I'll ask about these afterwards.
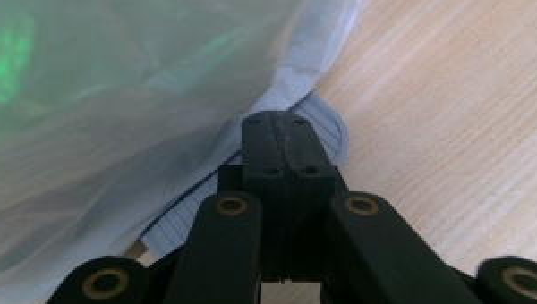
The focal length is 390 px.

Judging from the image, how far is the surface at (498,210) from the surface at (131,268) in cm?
11.4
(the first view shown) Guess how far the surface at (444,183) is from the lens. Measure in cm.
13.1
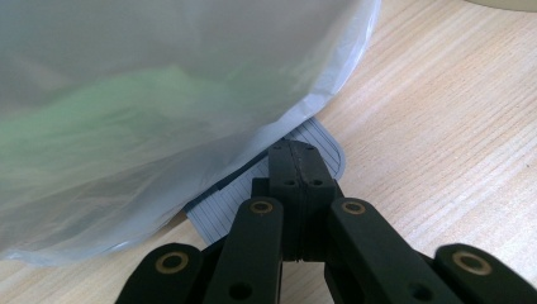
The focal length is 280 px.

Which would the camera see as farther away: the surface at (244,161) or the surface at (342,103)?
surface at (342,103)
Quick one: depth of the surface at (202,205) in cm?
12.4
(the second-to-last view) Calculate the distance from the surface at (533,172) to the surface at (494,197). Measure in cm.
1.5
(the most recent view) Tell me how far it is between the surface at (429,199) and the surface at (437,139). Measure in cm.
2.9
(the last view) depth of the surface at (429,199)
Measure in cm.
11.4
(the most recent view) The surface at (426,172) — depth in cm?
11.9
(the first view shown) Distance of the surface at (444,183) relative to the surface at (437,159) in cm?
0.8
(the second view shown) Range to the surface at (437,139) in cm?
12.4
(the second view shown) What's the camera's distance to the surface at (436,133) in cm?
12.5
